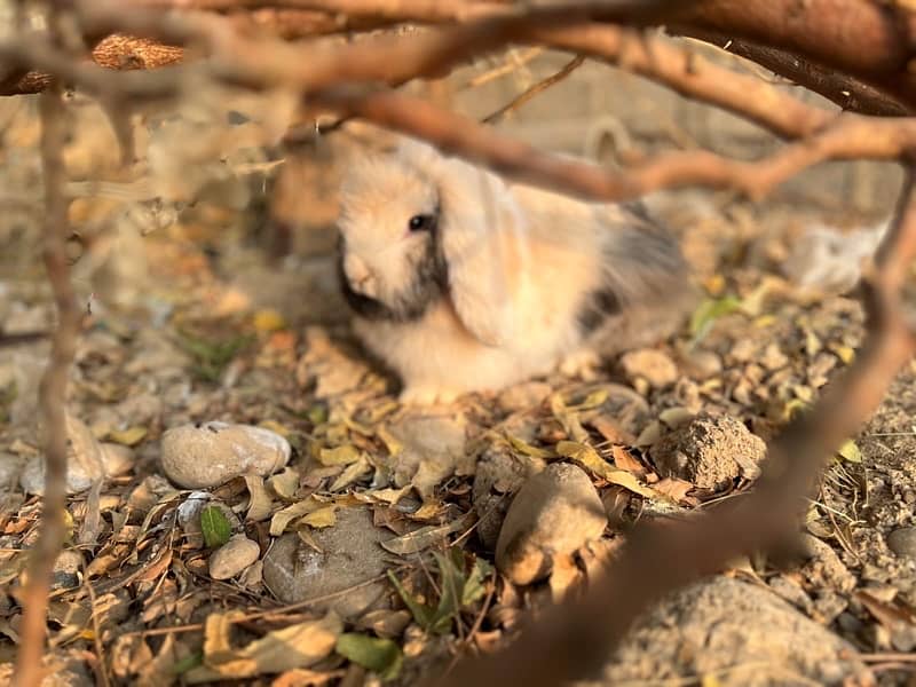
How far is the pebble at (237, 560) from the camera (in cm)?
32.2
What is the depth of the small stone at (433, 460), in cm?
40.7
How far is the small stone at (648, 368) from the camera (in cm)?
47.4
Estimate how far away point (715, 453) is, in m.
0.345
